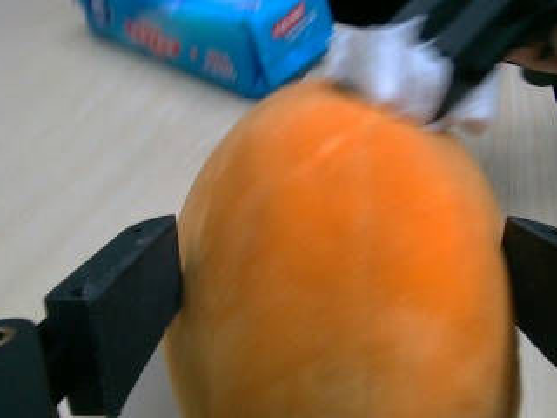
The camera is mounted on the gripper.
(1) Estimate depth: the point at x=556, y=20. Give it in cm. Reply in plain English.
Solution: Close to 10.9 centimetres.
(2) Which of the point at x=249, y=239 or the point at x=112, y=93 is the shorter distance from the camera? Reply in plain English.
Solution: The point at x=249, y=239 is closer to the camera.
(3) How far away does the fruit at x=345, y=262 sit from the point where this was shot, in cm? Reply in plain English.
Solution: It's roughly 7.1 centimetres from the lens.
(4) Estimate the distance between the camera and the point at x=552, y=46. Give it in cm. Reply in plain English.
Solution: The point at x=552, y=46 sits about 12.9 centimetres away.
